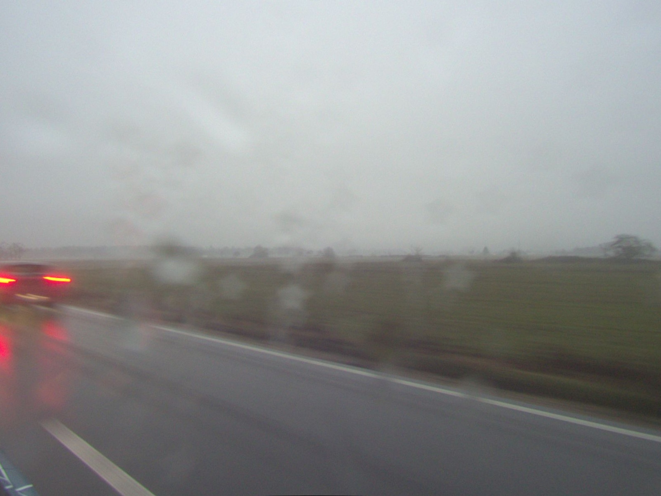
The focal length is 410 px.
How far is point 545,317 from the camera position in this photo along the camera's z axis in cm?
1647

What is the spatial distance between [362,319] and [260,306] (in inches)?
281

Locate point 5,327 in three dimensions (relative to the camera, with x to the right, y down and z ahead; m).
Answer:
(-7.05, 1.69, 8.73)

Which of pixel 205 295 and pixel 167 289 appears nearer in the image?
pixel 205 295

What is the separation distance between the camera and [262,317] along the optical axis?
1685 cm

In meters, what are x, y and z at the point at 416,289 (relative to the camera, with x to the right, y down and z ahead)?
(6.66, 3.11, 32.36)

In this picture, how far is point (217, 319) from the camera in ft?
54.8

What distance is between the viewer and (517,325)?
48.7 ft

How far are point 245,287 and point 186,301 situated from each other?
11.6 meters

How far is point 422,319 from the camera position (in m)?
16.6

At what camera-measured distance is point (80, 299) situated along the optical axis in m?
9.93

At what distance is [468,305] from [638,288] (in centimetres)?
1893

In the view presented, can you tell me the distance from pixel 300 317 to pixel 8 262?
1001 centimetres

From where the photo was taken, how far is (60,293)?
379 inches

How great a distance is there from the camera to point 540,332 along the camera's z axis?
520 inches

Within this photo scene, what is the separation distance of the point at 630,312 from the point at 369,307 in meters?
11.3

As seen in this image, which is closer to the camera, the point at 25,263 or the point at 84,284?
the point at 25,263

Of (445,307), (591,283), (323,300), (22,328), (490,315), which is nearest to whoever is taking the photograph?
(22,328)

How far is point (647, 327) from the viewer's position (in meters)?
14.1

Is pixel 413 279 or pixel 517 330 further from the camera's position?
pixel 413 279

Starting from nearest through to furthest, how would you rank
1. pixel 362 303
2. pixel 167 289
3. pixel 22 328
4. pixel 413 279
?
pixel 22 328
pixel 362 303
pixel 167 289
pixel 413 279

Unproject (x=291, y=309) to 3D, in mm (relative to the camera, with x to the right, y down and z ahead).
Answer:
(-1925, 2922, 20020)

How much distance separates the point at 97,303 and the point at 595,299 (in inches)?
987
